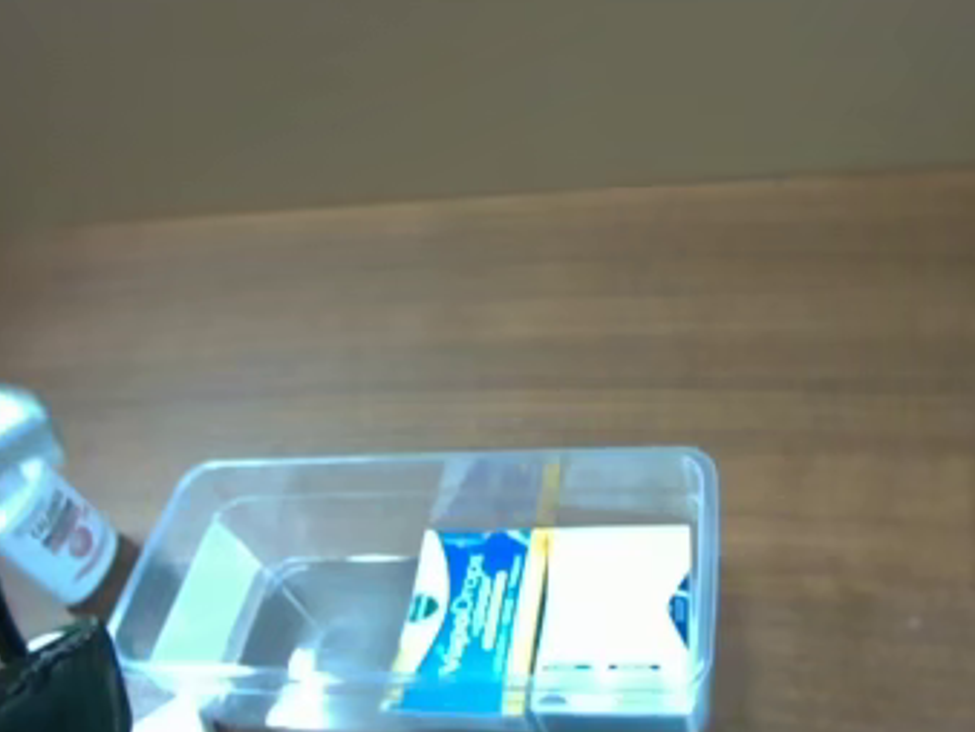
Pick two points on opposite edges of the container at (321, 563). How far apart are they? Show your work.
Real size ≈ 31.7 cm
Edges: (122, 596), (713, 596)
Size in pixels = 713 - 122 = 591 px
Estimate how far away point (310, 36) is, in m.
0.76
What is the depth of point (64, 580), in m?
0.61
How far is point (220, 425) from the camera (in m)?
0.72
